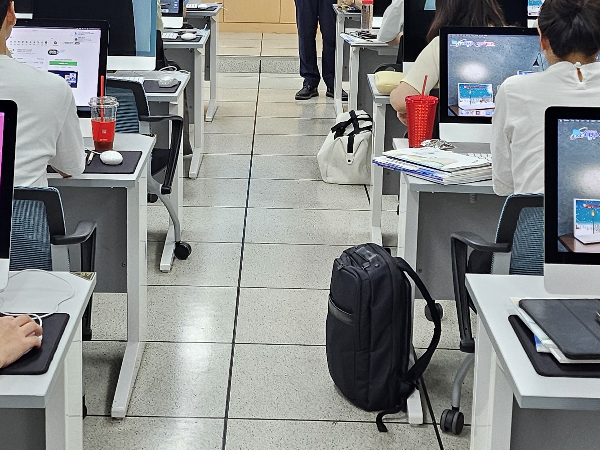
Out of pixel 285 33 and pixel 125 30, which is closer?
pixel 125 30

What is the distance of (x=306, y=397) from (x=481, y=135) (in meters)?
1.14

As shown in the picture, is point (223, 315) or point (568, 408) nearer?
point (568, 408)

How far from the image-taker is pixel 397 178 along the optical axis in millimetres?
4915

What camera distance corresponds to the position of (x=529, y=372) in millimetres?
2035

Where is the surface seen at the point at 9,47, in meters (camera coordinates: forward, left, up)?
(4.06, 1.07, 0.65)

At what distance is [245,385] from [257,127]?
13.3 feet

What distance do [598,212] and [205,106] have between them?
17.6ft

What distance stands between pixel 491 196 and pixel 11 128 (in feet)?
6.53

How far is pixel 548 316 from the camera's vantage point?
7.37ft

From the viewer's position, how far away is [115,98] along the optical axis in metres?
4.47

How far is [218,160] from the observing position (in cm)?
656

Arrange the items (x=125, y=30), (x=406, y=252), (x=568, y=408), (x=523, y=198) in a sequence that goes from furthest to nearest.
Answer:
(x=125, y=30)
(x=406, y=252)
(x=523, y=198)
(x=568, y=408)

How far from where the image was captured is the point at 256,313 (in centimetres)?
423

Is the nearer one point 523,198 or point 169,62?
point 523,198

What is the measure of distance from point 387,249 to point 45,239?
1.72 meters

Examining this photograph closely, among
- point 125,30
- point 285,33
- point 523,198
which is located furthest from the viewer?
point 285,33

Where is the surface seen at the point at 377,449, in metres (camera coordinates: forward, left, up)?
(3.25, -0.22, -0.63)

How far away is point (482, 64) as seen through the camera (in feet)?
13.2

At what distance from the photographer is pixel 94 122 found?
3.64 metres

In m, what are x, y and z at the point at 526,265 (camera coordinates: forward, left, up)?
(2.89, -0.57, -0.10)

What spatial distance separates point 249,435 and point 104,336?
89 cm

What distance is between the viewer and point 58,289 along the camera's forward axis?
2375mm
